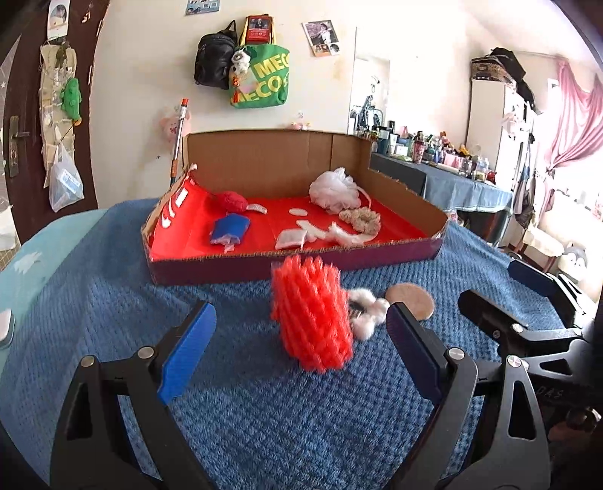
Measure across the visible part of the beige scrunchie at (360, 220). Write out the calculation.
True size ≈ 4.2 cm
Edge pixels: (354, 230), (368, 207)
Size in the image = √((368 − 354)² + (230 − 207)²) = 27 px
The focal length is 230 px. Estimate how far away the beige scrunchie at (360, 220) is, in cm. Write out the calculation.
Depth = focal length × true size ÷ size in the image = 230 × 4.2 ÷ 27 = 35.8 cm
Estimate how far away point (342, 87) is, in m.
1.239
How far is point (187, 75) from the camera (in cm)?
95.8
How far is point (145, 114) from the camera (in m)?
0.988
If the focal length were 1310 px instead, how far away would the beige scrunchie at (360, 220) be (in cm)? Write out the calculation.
Depth = focal length × true size ÷ size in the image = 1310 × 4.2 ÷ 27 = 203.8 cm
